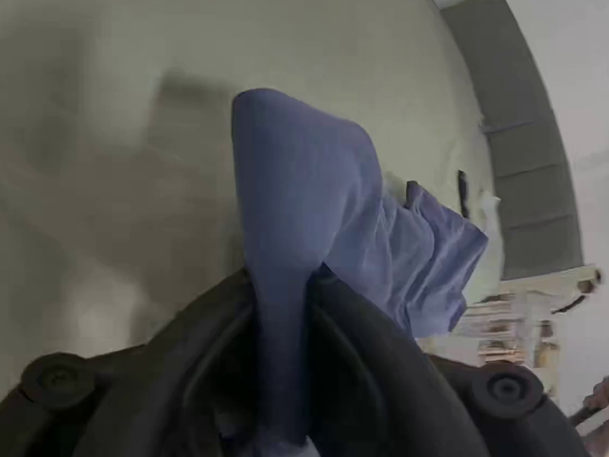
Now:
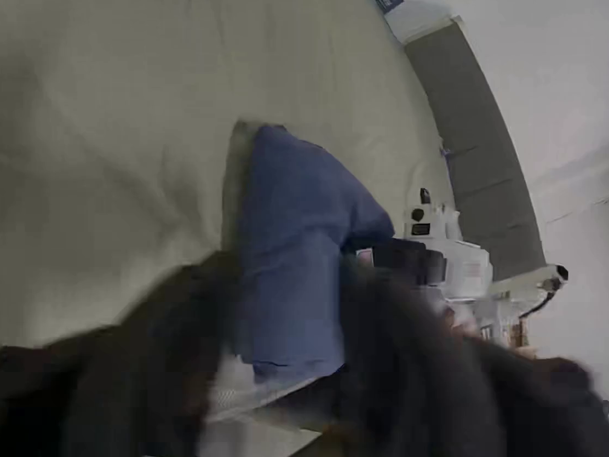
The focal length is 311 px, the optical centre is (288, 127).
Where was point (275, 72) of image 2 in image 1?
[236, 25]
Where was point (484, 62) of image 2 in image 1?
[531, 33]
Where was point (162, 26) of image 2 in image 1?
out of view
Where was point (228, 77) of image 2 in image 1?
[153, 32]
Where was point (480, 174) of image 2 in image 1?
[520, 156]
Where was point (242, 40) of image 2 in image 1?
out of view
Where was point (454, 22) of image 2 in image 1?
out of view
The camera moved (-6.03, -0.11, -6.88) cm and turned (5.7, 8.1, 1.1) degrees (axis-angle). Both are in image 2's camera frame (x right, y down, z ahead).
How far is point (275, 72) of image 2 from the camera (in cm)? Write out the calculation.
Same point in image 1: (236, 25)
Lens distortion: small
With the camera's turn undone = (236, 25) rotated by (-5.7, -8.1, -1.1) degrees = (190, 57)
Disparity in x = 190 - 275 = -85 px
Pixels from centre = 190 - 288 = -98 px
Depth = (focal length × move right - pixels from centre × move ahead) / disparity = (311 × (-6.03) - (-98) × (-6.88)) / (-85) = (-1875.33 - 674.24) / (-85) = -2549.57 / (-85) = 30.0 cm
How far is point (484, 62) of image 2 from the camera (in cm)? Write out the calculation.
Same point in image 1: (531, 33)
Lens distortion: too large to triangulate
Depth by eye ≈ 166.1 cm
